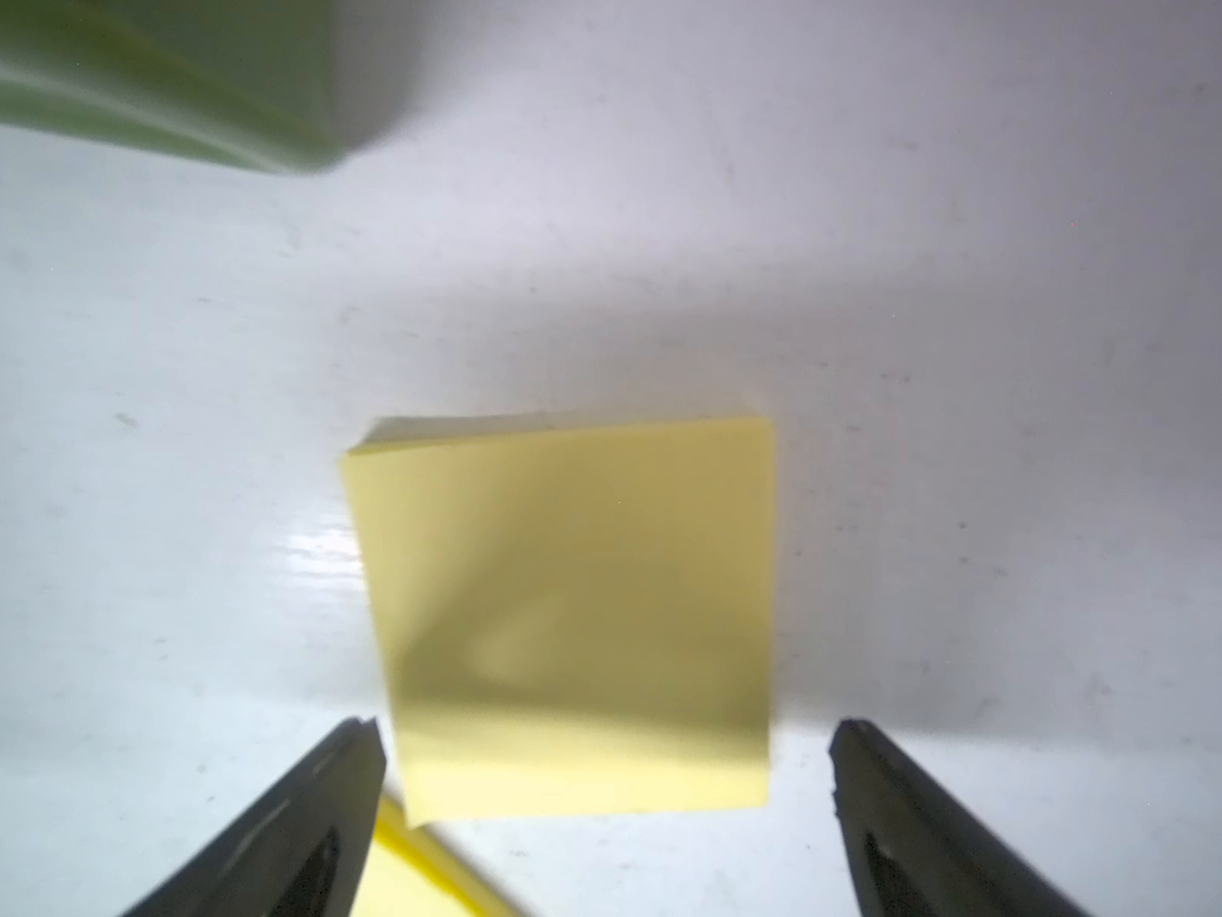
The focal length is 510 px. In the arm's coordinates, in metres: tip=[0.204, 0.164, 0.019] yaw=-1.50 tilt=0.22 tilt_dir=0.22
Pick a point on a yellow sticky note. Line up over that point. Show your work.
Yellow sticky note: at (617, 644)
Spot straight below the gripper: (597, 716)
Offset right in the image ≈ 0.004 m
Offset up in the image ≈ 0.015 m
Image right, in the arm's axes = (cos(yaw), sin(yaw)) = (cos(-1.50), sin(-1.50)) = (0.071, -0.997)
Image up, in the arm's axes = (-sin(yaw), cos(yaw)) = (0.997, 0.071)
Move = offset right * image right + offset up * image up = 0.004 * (0.071, -0.997) + 0.015 * (0.997, 0.071) = (0.015, -0.003) m
New position = tip + move = (0.204, 0.164) + (0.015, -0.003) = (0.219, 0.161) m
Length of the move = sqrt(0.015^2 + (-0.003)^2) = 0.015 m
Lined up to begin with (within 0.02 m)? 0.015 < 0.02, so yes
